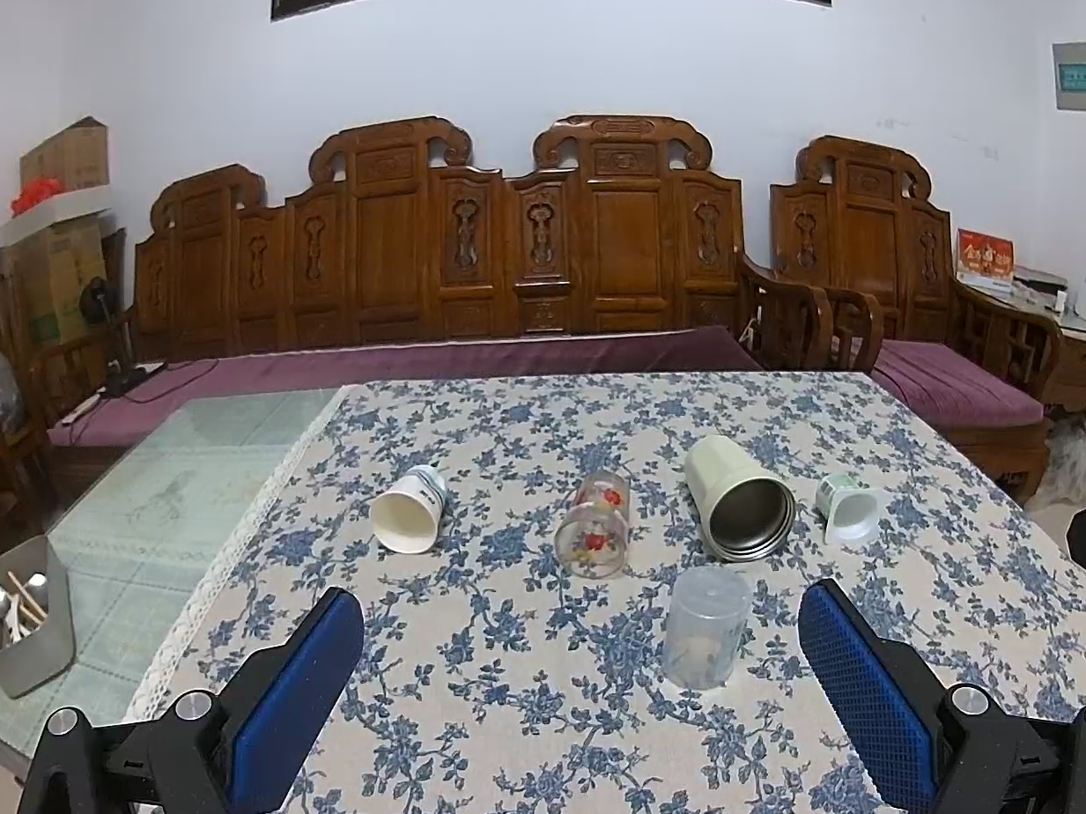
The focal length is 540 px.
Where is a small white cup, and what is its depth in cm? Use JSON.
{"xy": [405, 519], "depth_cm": 50.5}
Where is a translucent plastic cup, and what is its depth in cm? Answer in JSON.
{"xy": [708, 610], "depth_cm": 34.4}
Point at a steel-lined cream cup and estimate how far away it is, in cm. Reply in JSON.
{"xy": [762, 506], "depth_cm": 52.4}
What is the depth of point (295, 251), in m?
1.457
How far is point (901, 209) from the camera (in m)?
1.466
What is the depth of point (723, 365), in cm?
130.8
